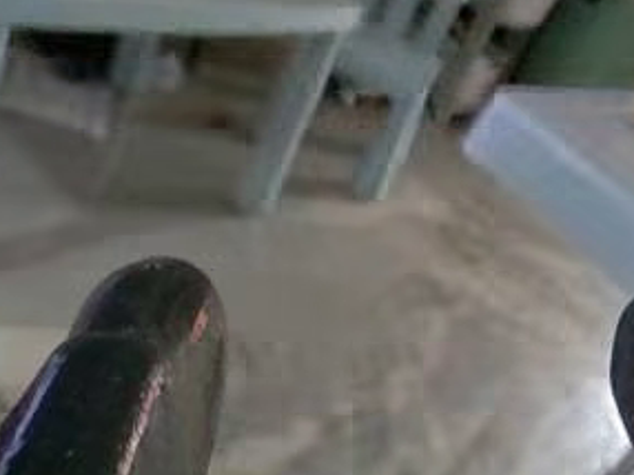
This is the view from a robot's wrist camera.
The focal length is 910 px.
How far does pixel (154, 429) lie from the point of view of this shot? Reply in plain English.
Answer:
Pixel (154, 429) lies at roughly 7.2 cm from the camera.
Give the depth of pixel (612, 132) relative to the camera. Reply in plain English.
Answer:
Measured from the camera, pixel (612, 132) is 54.3 cm away.
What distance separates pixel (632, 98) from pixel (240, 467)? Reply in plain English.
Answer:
The actual distance between pixel (632, 98) and pixel (240, 467) is close to 75.1 cm.
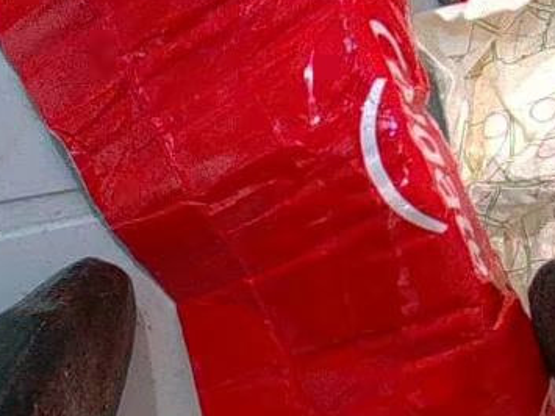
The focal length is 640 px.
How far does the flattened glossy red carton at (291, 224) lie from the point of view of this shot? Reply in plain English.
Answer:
The flattened glossy red carton at (291, 224) lies at roughly 9.1 cm from the camera.
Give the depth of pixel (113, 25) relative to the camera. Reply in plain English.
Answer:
Measured from the camera, pixel (113, 25) is 9.7 cm away.
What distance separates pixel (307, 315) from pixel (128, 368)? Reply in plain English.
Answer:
The actual distance between pixel (307, 315) and pixel (128, 368) is close to 3.1 cm.
